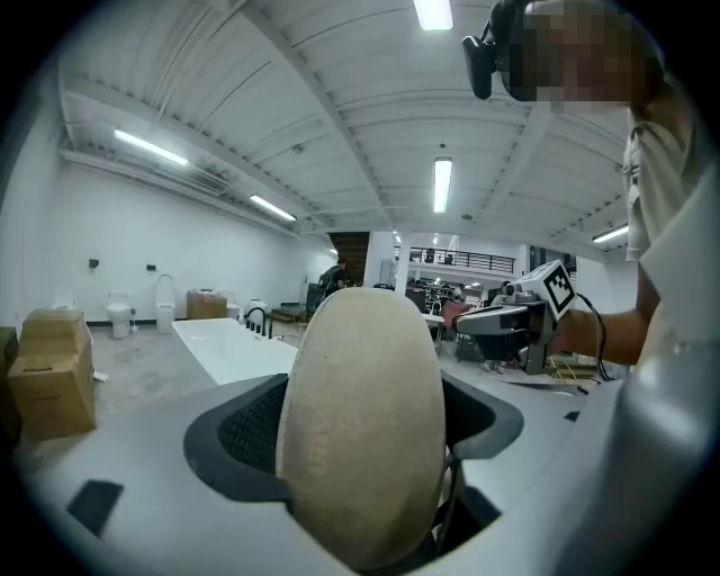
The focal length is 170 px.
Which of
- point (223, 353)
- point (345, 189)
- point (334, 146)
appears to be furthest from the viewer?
point (345, 189)

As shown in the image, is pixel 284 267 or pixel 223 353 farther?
pixel 284 267

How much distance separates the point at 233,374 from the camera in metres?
0.805

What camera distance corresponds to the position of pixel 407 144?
163.9 centimetres

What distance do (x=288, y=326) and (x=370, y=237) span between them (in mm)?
3155

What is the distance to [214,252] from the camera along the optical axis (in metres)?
3.116

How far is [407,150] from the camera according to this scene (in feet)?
5.681

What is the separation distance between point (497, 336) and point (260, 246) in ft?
17.095

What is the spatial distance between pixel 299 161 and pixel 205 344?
263.9cm

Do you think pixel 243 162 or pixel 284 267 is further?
pixel 284 267

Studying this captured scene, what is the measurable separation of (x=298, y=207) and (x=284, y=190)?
51.5 centimetres

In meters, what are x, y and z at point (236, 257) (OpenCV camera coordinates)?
(-3.104, -0.868, 3.673)

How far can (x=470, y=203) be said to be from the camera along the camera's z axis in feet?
8.370

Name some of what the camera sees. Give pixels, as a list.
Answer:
- glasses case (363, 416)

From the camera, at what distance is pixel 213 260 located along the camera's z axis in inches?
123.08

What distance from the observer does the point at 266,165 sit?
7.186 feet

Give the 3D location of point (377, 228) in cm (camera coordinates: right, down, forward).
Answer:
(40.6, -155.3, 404.8)

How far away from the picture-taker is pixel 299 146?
71.37 inches
